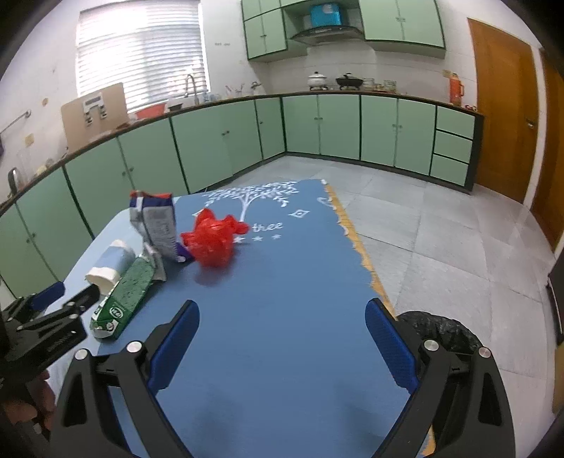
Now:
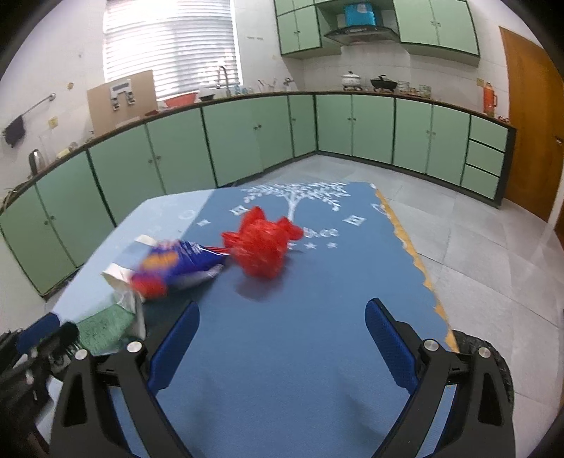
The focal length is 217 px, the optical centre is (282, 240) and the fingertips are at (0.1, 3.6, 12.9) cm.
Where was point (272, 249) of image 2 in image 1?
[218, 242]
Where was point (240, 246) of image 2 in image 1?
[194, 242]
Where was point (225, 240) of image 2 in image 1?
[184, 239]
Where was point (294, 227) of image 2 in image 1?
[239, 222]
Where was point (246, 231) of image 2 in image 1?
[197, 229]
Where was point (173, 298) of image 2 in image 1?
[147, 292]
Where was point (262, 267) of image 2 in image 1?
[211, 259]
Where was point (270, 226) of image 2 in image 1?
[215, 223]
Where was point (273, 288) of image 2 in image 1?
[224, 277]
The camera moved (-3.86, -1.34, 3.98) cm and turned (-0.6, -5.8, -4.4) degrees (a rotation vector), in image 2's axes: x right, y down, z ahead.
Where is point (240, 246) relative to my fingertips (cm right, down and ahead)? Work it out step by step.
Match in image 1: (194, 242)
Lens distortion: too large to triangulate
Depth by eye ≈ 20.6 cm
Right of the camera = (x - centre x) × depth / focal length = (240 - 282) × 20.6 / 217 = -4.0 cm
Down from the camera = (y - centre y) × depth / focal length = (246 - 240) × 20.6 / 217 = 0.6 cm
Offset = (right, down, depth) - fingertips = (-4.0, 0.6, 20.6) - (0.1, 3.6, 12.9) = (-4.1, -3.0, 7.7) cm
Is that point where the fingertips would close? no
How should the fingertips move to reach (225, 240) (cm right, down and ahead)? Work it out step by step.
Match in image 1: (184, 239)
Lens distortion: too large to triangulate
Depth by eye ≈ 25.2 cm
Right of the camera = (x - centre x) × depth / focal length = (225 - 282) × 25.2 / 217 = -6.6 cm
Down from the camera = (y - centre y) × depth / focal length = (240 - 240) × 25.2 / 217 = 0.0 cm
Offset = (right, down, depth) - fingertips = (-6.6, 0.0, 25.2) - (0.1, 3.6, 12.9) = (-6.7, -3.6, 12.3) cm
Is that point where the fingertips would close? no
